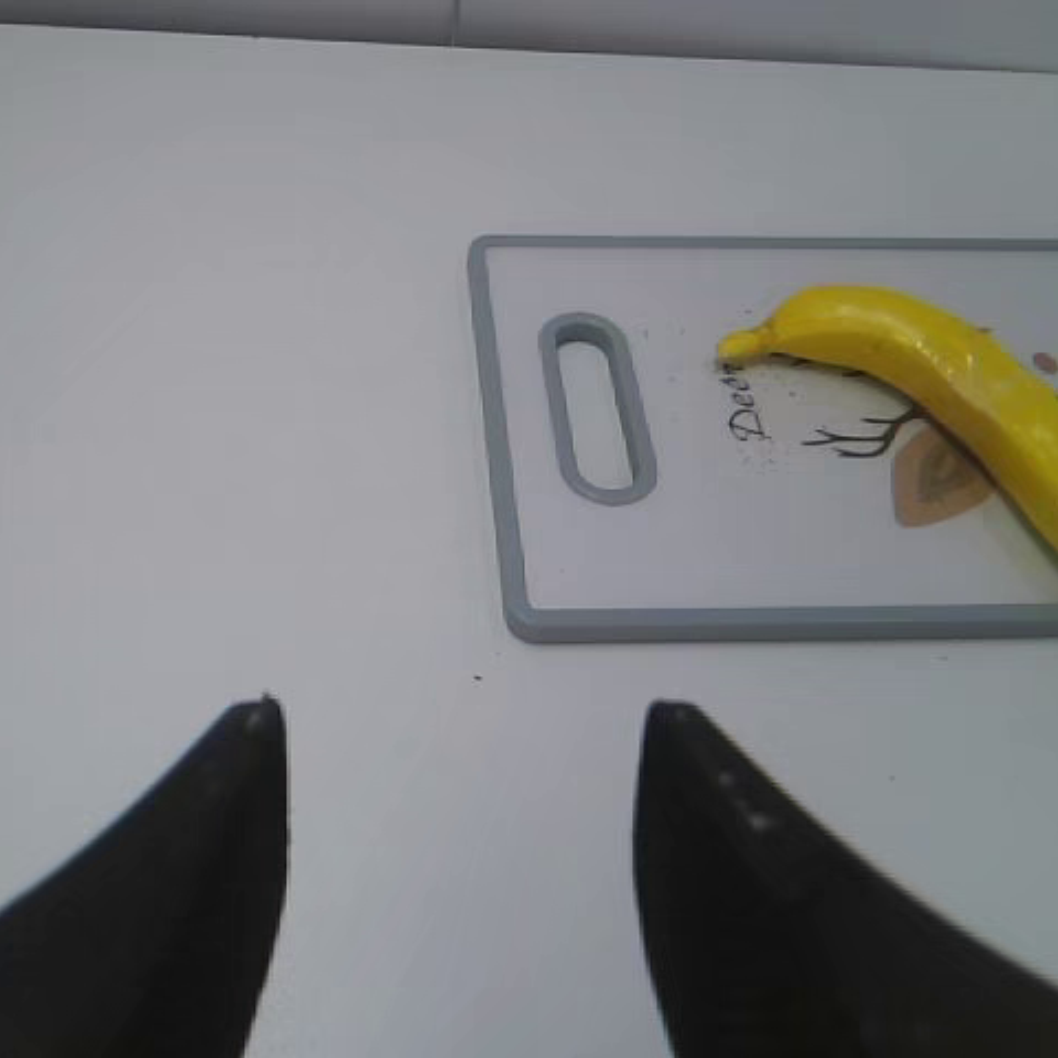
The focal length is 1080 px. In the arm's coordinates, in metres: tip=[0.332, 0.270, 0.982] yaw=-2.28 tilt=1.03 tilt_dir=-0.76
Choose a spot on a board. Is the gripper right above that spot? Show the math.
Board: pixel (702, 554)
Spot straight below the gripper: below the image
Offset right in the image ≈ 0.114 m
Offset up in the image ≈ 0.194 m
Image right, in the arm's axes = (cos(yaw), sin(yaw)) = (cos(-2.28), sin(-2.28)) = (-0.651, -0.759)
Image up, in the arm's axes = (-sin(yaw), cos(yaw)) = (0.759, -0.651)
Move = offset right × image right + offset up × image up = 0.114 × (-0.651, -0.759) + 0.194 × (0.759, -0.651) = (0.073, -0.213) m
New position = tip + move = (0.332, 0.270) + (0.073, -0.213) = (0.405, 0.057) m
Length of the move = √(0.073² + (-0.213)²) = 0.225 m
Lined up (within 0.02 m)? 0.225 ≥ 0.02, so no
